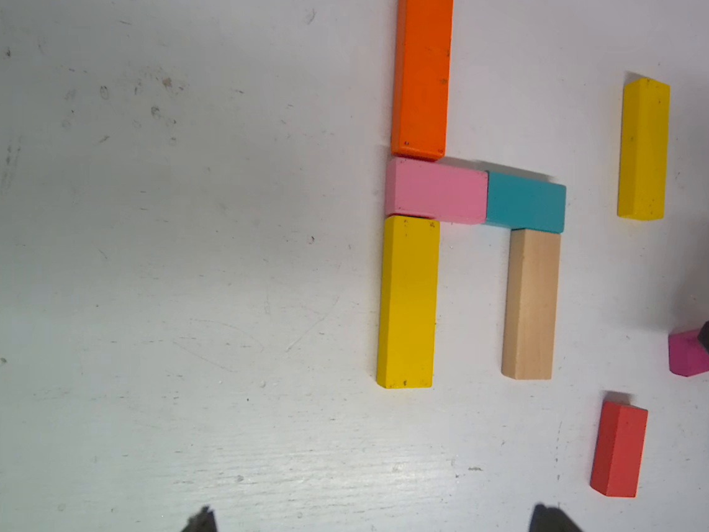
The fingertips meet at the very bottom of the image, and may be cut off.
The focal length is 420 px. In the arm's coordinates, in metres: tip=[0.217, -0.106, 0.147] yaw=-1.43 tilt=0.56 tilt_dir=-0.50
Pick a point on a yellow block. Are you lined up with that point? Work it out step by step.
Yellow block: pixel (411, 235)
Spot straight below the gripper: (294, 388)
Error right in the picture ≈ 0.062 m
Error up in the picture ≈ 0.077 m
Picture right, in the arm's axes = (cos(yaw), sin(yaw)) = (cos(-1.43), sin(-1.43)) = (0.140, -0.990)
Picture up, in the arm's axes = (-sin(yaw), cos(yaw)) = (0.990, 0.140)
Move = error right * picture right + error up * picture up = 0.062 * (0.140, -0.990) + 0.077 * (0.990, 0.140) = (0.085, -0.051) m
New position = tip + move = (0.217, -0.106) + (0.085, -0.051) = (0.302, -0.157) m
Distance to move = sqrt(0.085^2 + (-0.051)^2) = 0.099 m
Lined up (within 0.02 m)? 0.099 >= 0.02, so no
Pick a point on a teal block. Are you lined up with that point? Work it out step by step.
Teal block: pixel (528, 204)
Spot straight below the gripper: (294, 388)
Error right in the picture ≈ 0.140 m
Error up in the picture ≈ 0.098 m
Picture right, in the arm's axes = (cos(yaw), sin(yaw)) = (cos(-1.43), sin(-1.43)) = (0.140, -0.990)
Picture up, in the arm's axes = (-sin(yaw), cos(yaw)) = (0.990, 0.140)
Move = error right * picture right + error up * picture up = 0.140 * (0.140, -0.990) + 0.098 * (0.990, 0.140) = (0.117, -0.125) m
New position = tip + move = (0.217, -0.106) + (0.117, -0.125) = (0.334, -0.231) m
Distance to move = sqrt(0.117^2 + (-0.125)^2) = 0.171 m
Lined up (within 0.02 m)? 0.171 >= 0.02, so no
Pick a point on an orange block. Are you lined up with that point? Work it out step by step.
Orange block: pixel (424, 0)
Spot straight below the gripper: (294, 388)
Error right in the picture ≈ 0.070 m
Error up in the picture ≈ 0.198 m
Picture right, in the arm's axes = (cos(yaw), sin(yaw)) = (cos(-1.43), sin(-1.43)) = (0.140, -0.990)
Picture up, in the arm's axes = (-sin(yaw), cos(yaw)) = (0.990, 0.140)
Move = error right * picture right + error up * picture up = 0.070 * (0.140, -0.990) + 0.198 * (0.990, 0.140) = (0.206, -0.042) m
New position = tip + move = (0.217, -0.106) + (0.206, -0.042) = (0.423, -0.148) m
Distance to move = sqrt(0.206^2 + (-0.042)^2) = 0.210 m
Lined up (within 0.02 m)? 0.210 >= 0.02, so no
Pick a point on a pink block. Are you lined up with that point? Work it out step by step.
Pink block: pixel (436, 192)
Spot straight below the gripper: (294, 388)
Error right in the picture ≈ 0.077 m
Error up in the picture ≈ 0.100 m
Picture right, in the arm's axes = (cos(yaw), sin(yaw)) = (cos(-1.43), sin(-1.43)) = (0.140, -0.990)
Picture up, in the arm's axes = (-sin(yaw), cos(yaw)) = (0.990, 0.140)
Move = error right * picture right + error up * picture up = 0.077 * (0.140, -0.990) + 0.100 * (0.990, 0.140) = (0.110, -0.062) m
New position = tip + move = (0.217, -0.106) + (0.110, -0.062) = (0.327, -0.168) m
Distance to move = sqrt(0.110^2 + (-0.062)^2) = 0.126 m
Lined up (within 0.02 m)? 0.126 >= 0.02, so no
